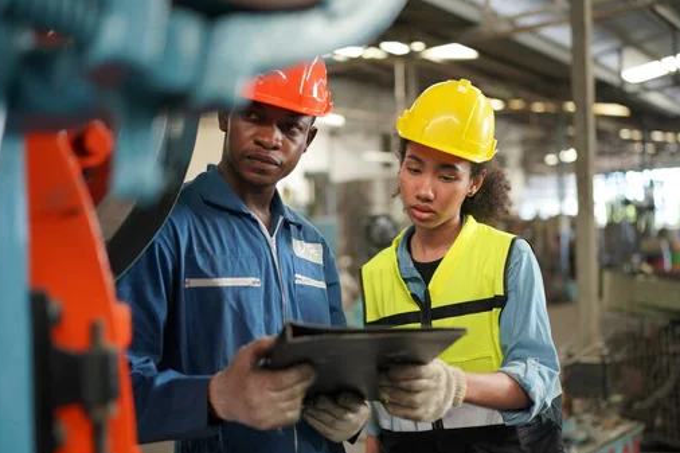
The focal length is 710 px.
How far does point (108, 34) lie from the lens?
0.47m

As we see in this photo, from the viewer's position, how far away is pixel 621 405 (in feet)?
15.4

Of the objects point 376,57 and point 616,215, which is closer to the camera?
point 376,57

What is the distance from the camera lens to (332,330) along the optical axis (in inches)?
40.4

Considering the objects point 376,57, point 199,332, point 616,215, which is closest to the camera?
point 199,332

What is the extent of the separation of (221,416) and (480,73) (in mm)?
12783

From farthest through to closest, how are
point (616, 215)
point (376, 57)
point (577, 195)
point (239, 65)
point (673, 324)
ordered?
point (616, 215), point (376, 57), point (577, 195), point (673, 324), point (239, 65)

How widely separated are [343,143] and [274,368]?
51.5ft

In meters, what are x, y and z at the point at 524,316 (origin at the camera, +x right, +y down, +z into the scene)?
(0.43, 0.21, 1.63)

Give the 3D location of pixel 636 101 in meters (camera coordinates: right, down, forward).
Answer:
(6.12, -2.58, 14.49)

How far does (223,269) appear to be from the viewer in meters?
1.43

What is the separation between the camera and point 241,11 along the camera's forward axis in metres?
0.52

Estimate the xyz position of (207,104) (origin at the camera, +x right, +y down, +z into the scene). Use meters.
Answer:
(-0.10, -0.09, 0.52)

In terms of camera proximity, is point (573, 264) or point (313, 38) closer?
point (313, 38)

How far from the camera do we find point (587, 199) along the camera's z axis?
5750mm

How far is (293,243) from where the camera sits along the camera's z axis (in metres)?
1.60

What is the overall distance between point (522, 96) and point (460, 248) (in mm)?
12900

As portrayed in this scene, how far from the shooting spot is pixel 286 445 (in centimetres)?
142

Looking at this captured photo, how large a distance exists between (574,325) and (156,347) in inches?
353

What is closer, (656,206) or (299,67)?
(299,67)

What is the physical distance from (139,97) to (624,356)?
4.90m

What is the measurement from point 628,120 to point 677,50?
18.4 feet

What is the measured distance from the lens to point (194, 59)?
1.65 ft
